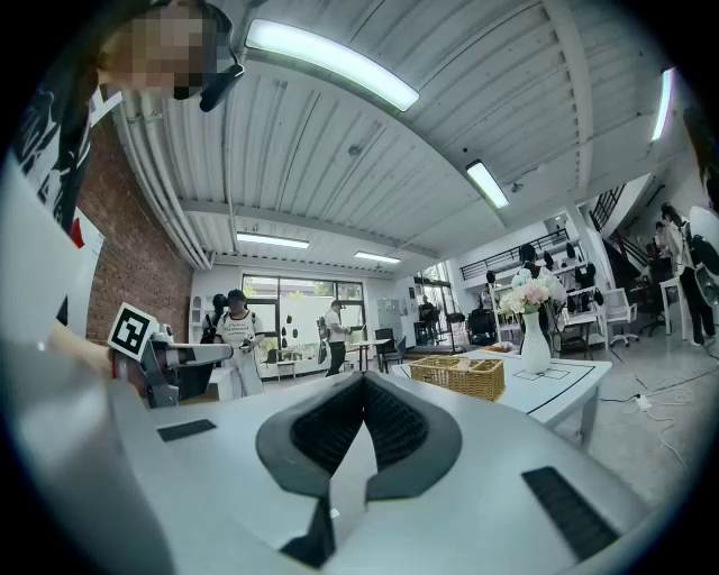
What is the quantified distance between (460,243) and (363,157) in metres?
3.48

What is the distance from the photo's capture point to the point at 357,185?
2.16 m

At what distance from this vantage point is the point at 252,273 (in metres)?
3.91

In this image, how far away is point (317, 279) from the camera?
4.85m

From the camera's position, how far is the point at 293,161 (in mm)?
1623

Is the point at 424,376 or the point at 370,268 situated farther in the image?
the point at 370,268

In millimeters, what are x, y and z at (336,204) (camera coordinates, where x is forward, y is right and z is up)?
(2495, -416, 1331)

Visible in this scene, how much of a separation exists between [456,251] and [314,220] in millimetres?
3648

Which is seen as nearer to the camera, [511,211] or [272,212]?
[272,212]

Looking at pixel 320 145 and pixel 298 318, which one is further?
pixel 298 318

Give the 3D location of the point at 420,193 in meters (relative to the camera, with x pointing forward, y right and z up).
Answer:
(2.361, 0.903, 1.490)

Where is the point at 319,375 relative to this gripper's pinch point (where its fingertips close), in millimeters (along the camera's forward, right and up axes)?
(3637, -1030, -2032)

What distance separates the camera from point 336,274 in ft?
16.78

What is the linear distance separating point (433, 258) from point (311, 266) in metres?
3.34

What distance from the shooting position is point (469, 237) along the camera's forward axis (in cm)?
378.0

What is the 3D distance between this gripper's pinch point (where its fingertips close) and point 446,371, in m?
0.47

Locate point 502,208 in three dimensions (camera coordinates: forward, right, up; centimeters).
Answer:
(264.0, 281.7, 162.9)

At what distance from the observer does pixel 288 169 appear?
5.608 ft

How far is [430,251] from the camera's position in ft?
14.45

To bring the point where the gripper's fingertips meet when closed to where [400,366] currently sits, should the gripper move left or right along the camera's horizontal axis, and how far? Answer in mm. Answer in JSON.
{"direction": "right", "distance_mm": 231}

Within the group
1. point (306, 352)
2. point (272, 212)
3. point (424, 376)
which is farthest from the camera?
point (306, 352)

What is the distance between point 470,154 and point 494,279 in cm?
235.0

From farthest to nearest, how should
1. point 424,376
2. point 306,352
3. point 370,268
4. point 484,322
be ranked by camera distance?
point 370,268 > point 306,352 > point 484,322 > point 424,376

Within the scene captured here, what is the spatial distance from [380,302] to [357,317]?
86.9 cm

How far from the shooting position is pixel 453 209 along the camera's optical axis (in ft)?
8.98

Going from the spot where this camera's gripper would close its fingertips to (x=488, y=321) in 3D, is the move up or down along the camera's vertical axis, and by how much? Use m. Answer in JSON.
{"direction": "down", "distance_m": 0.710}

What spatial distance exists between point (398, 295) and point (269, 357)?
4.43m
